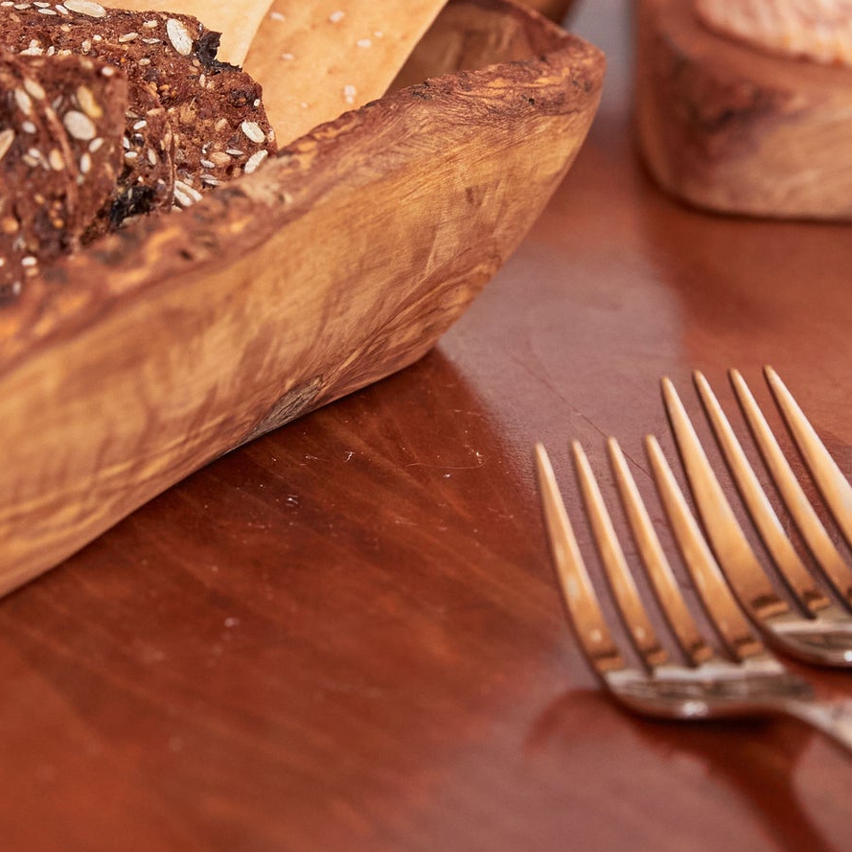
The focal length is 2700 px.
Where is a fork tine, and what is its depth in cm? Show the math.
Location: (721, 518)
Edges: (663, 379), (765, 617)
Size in the image = sqrt((765 - 663)**2 + (617 - 379)**2) = 259 px
Physical size ~ 4.5 cm
Depth = focal length * physical size / size in the image = 2700 * 4.5 / 259 = 46.9 cm
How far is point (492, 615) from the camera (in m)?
0.465
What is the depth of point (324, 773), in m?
0.428
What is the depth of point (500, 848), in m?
0.416
